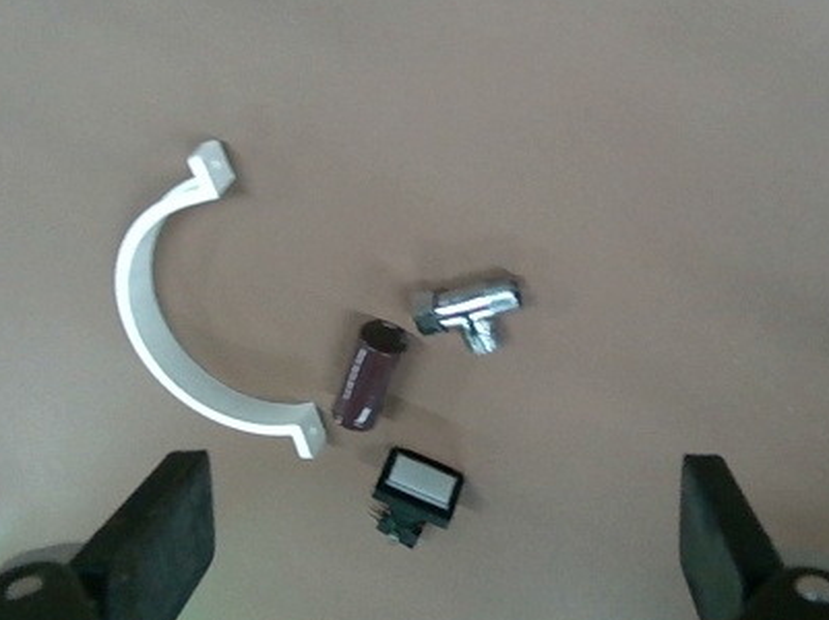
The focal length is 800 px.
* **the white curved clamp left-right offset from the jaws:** 0.17 m to the left
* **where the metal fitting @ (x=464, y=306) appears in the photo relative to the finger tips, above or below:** above
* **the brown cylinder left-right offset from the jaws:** 0.06 m to the left
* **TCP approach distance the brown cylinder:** 0.29 m
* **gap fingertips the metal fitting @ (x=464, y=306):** 0.27 m
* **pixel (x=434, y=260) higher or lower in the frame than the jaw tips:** higher
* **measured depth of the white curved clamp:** 0.49 m
